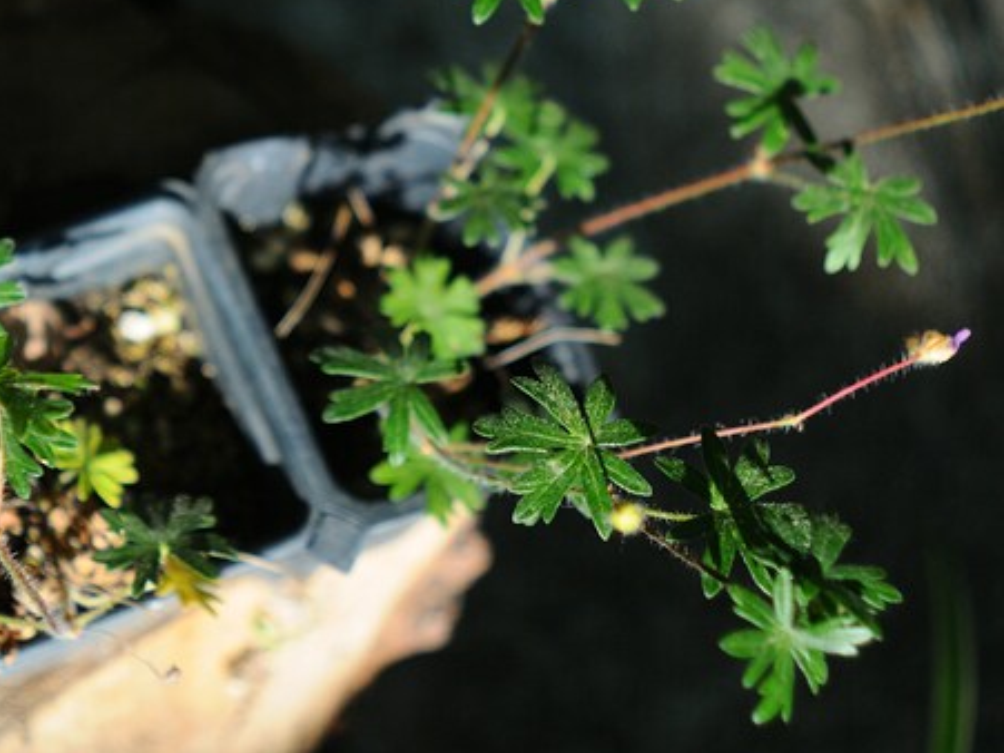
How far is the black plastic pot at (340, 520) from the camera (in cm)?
70.1
